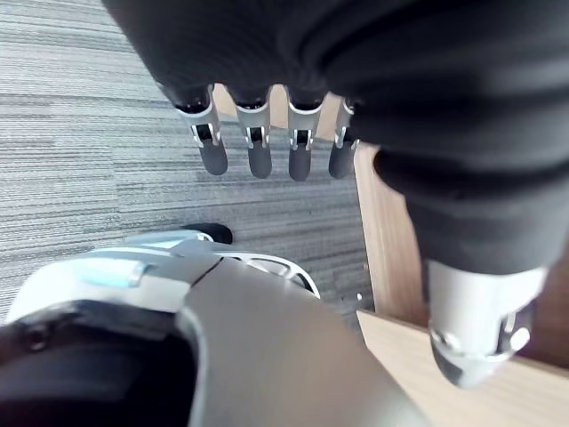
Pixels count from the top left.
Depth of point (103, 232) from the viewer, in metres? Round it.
0.53 metres
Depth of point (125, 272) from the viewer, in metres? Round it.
0.08 metres
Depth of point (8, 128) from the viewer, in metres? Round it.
0.48 metres
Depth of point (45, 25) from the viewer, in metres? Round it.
0.52 metres
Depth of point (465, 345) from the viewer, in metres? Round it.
0.06 metres
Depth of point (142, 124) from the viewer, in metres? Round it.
0.57 metres
